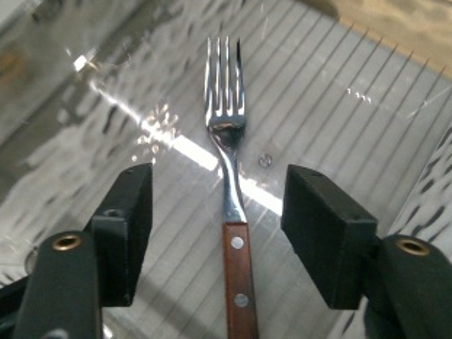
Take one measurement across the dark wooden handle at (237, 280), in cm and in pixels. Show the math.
Actual size ≈ 1.3 cm
Edges: (225, 282), (252, 279)
Apparent size = √((252 - 225)² + (282 - 279)²) = 27 px
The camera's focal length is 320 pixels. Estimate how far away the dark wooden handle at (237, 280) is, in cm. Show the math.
Depth = focal length · actual size / apparent size = 320 · 1.3 / 27 = 15.4 cm
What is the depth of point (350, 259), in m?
0.07
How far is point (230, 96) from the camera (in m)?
0.19
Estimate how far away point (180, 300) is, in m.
0.16
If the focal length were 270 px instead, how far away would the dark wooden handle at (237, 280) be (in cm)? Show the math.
Depth = focal length · actual size / apparent size = 270 · 1.3 / 27 = 13.0 cm
